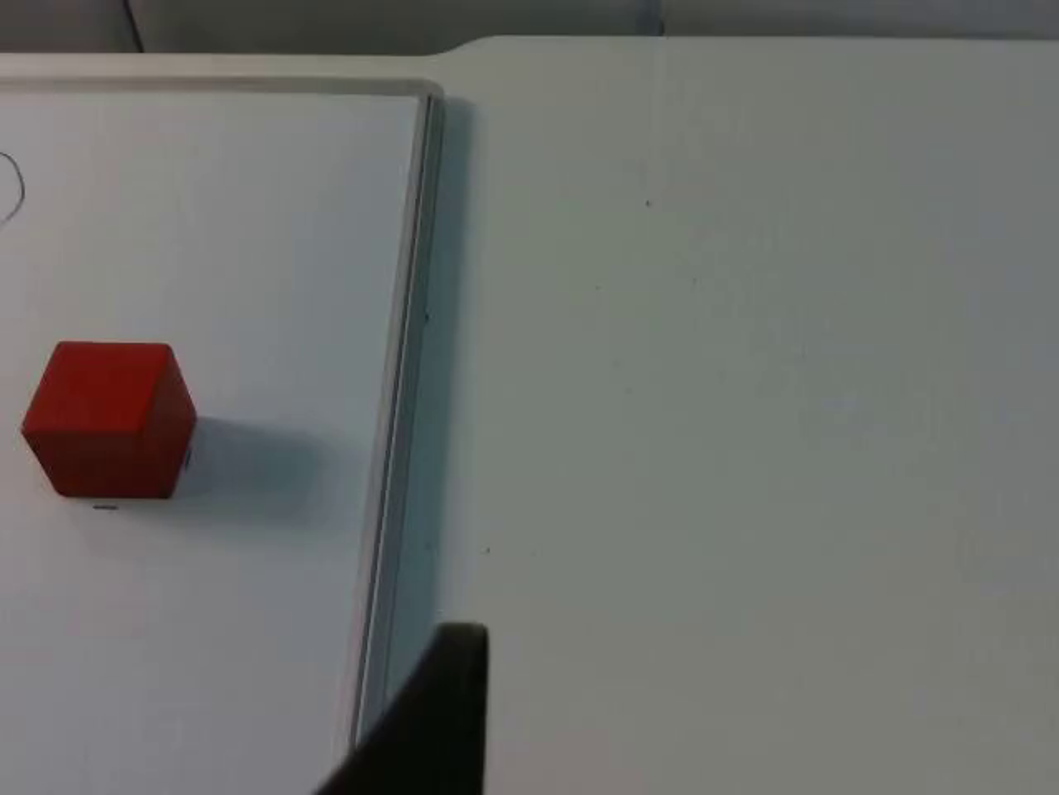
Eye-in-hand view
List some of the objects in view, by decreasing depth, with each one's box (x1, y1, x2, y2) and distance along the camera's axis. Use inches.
- red cube: [22, 341, 195, 499], 16.4 in
- whiteboard: [0, 83, 425, 795], 16.0 in

